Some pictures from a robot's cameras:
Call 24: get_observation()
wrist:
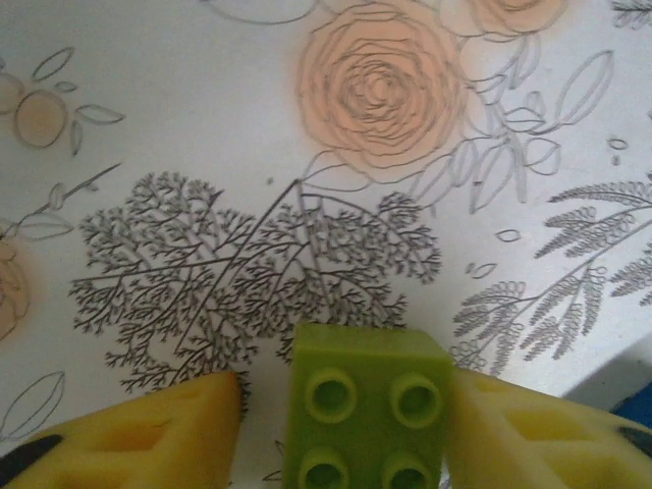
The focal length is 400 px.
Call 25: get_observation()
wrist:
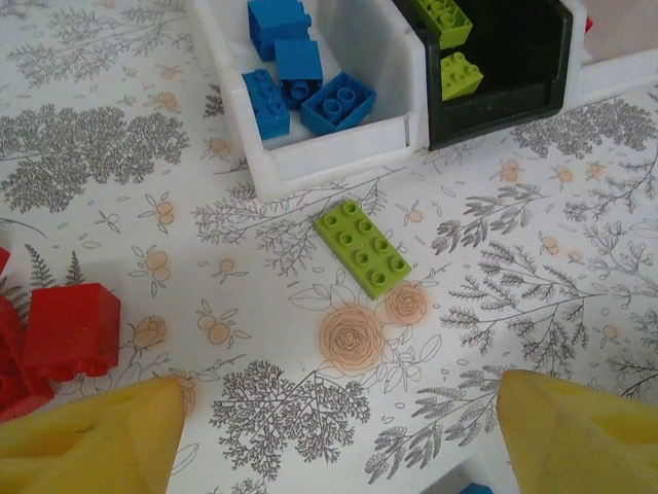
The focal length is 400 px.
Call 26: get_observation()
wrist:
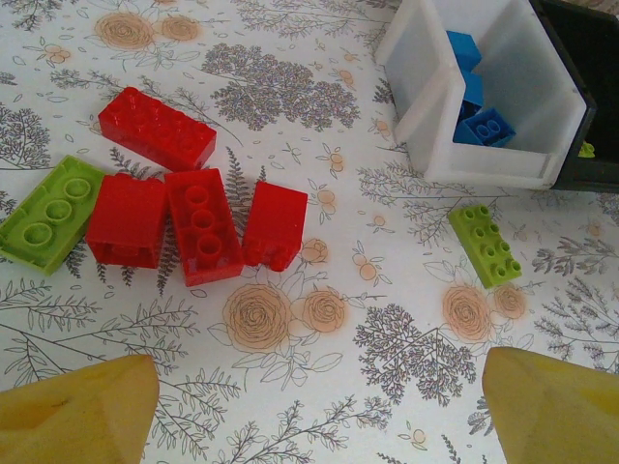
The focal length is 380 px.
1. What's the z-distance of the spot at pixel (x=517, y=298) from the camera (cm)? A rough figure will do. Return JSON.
{"estimate_cm": 28}
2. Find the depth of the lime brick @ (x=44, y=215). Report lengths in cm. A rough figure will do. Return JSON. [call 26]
{"estimate_cm": 20}
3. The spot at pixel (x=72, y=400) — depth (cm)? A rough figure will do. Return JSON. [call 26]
{"estimate_cm": 7}
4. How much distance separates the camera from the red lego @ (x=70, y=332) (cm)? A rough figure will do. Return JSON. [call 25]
{"estimate_cm": 19}
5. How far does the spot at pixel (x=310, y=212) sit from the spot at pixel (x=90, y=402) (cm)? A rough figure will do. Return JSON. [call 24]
{"estimate_cm": 7}
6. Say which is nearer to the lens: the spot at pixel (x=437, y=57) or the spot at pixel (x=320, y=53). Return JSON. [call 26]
{"estimate": "spot at pixel (x=437, y=57)"}
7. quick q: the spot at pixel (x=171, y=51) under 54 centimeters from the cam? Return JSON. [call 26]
{"estimate": true}
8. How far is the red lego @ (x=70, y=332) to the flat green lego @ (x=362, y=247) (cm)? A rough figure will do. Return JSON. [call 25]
{"estimate_cm": 17}
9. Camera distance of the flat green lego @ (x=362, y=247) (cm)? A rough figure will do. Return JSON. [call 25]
{"estimate_cm": 26}
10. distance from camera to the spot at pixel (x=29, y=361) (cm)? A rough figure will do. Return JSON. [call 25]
{"estimate_cm": 19}
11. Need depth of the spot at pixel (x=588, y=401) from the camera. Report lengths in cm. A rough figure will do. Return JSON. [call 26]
{"estimate_cm": 7}
